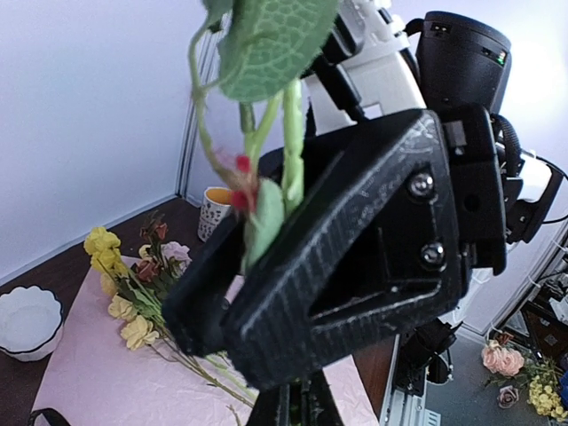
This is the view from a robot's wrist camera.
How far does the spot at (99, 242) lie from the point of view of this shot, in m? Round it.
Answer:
0.45 m
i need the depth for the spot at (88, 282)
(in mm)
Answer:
478 mm
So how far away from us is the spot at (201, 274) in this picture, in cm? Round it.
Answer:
6 cm
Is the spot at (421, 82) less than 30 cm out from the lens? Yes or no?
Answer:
yes
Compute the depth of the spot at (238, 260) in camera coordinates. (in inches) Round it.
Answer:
3 in
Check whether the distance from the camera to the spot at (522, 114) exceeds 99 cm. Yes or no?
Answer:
no
